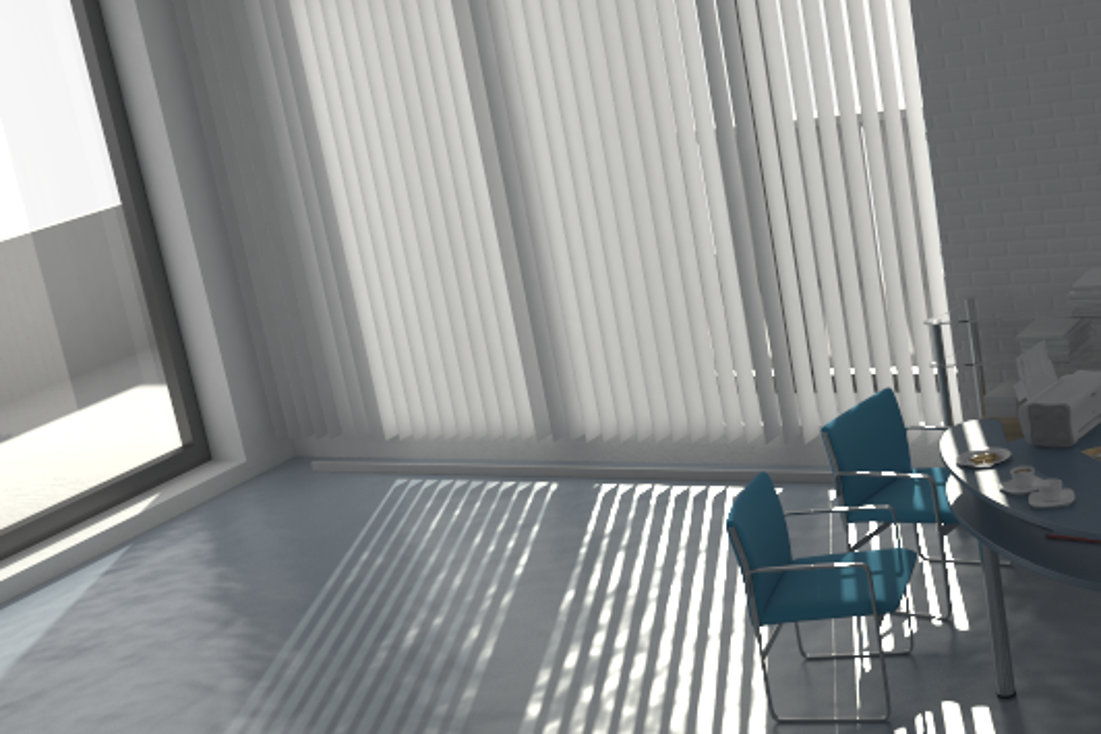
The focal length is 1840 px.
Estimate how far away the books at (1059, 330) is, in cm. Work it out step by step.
Edge pixels: (1019, 333), (1091, 329)
Actual size ≈ 28.2 cm
Apparent size = √((1091 - 1019)² + (333 - 329)²) = 72 px
Depth = focal length × actual size / apparent size = 1840 × 28.2 / 72 = 720.7 cm
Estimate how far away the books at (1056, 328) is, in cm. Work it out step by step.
Edge pixels: (1017, 334), (1086, 323)
Actual size ≈ 27.4 cm
Apparent size = √((1086 - 1017)² + (334 - 323)²) = 70 px
Depth = focal length × actual size / apparent size = 1840 × 27.4 / 70 = 720.2 cm
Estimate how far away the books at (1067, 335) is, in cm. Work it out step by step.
Edge pixels: (1018, 334), (1092, 334)
Actual size ≈ 29.0 cm
Apparent size = 1092 - 1018 = 74 px
Depth = focal length × actual size / apparent size = 1840 × 29.0 / 74 = 721.1 cm
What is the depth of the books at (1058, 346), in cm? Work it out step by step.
Edge pixels: (1020, 347), (1091, 334)
Actual size ≈ 28.5 cm
Apparent size = √((1091 - 1020)² + (347 - 334)²) = 72 px
Depth = focal length × actual size / apparent size = 1840 × 28.5 / 72 = 728.3 cm
